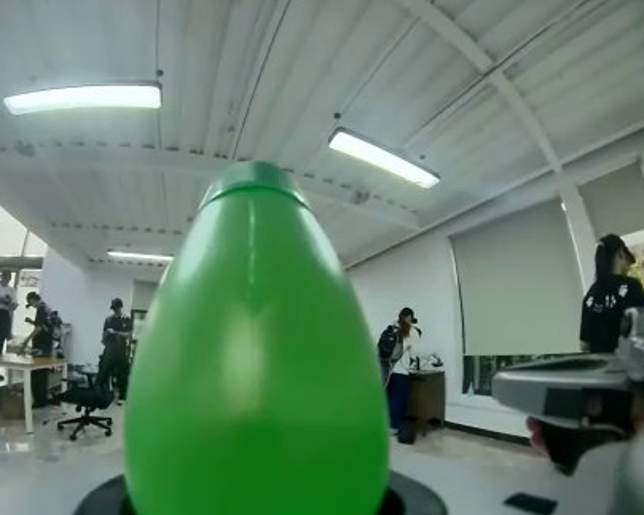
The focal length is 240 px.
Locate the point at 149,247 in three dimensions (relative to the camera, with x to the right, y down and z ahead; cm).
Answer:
(-323.6, -32.6, 388.2)

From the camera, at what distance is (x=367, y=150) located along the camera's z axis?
2.052m

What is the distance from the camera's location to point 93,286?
3.659 meters

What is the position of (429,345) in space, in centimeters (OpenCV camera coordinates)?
(169.5, 125.9, 353.4)

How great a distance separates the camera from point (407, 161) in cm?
215.1

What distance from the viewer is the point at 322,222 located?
392.4cm

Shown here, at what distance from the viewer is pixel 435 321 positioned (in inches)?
140.12

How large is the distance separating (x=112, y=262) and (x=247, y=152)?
4.191 m

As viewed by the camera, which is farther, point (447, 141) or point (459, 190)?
point (459, 190)

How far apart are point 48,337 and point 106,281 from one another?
227.9 centimetres

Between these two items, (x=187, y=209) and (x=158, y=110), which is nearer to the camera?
(x=158, y=110)

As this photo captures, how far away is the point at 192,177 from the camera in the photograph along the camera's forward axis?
2.574 meters

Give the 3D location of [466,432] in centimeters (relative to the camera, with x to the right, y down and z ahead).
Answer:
(211.1, 218.8, 262.9)

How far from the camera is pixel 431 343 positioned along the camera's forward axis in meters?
3.512

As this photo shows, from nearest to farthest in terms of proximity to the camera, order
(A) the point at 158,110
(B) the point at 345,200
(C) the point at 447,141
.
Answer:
(A) the point at 158,110 < (C) the point at 447,141 < (B) the point at 345,200

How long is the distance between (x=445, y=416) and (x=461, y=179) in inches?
123.84

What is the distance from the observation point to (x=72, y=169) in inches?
72.62

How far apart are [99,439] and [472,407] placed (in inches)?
180.37

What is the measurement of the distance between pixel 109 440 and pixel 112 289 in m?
3.675

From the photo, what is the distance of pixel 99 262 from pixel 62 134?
3.604m

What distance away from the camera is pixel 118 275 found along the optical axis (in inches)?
158.55

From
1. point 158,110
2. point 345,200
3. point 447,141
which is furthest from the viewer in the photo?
point 345,200
